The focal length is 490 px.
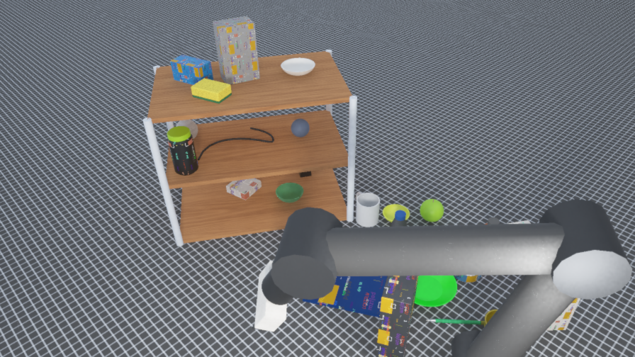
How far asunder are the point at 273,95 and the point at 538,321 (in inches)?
32.17

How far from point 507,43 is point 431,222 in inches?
61.19

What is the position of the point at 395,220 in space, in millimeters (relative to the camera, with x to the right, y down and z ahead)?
(216, 116, 1345)

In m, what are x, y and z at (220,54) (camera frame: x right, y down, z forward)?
(-0.260, -0.332, 1.302)

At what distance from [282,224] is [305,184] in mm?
210

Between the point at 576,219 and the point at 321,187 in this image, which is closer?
the point at 576,219

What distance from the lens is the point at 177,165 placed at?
1326mm

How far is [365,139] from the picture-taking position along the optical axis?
1881mm

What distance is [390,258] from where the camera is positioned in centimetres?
74.2

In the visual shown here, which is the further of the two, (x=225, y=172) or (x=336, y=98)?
(x=225, y=172)

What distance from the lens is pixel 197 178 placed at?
4.398ft

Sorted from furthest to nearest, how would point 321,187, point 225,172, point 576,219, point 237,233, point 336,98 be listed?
point 321,187, point 237,233, point 225,172, point 336,98, point 576,219

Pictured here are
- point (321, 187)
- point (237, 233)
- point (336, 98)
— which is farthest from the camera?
point (321, 187)

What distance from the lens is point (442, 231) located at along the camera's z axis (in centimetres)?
74.7

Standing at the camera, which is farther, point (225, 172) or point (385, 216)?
point (385, 216)

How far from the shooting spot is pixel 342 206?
5.083ft

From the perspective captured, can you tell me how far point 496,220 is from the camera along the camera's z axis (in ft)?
4.34

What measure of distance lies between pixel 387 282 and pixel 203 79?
0.71 metres

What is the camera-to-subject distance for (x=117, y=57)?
2575 mm

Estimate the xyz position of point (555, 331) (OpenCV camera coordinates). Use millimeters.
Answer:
(577, 370, 1182)

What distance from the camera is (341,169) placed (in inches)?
68.07

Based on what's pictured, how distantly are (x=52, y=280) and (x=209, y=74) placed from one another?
71.6 centimetres

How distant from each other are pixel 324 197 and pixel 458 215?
42.6cm
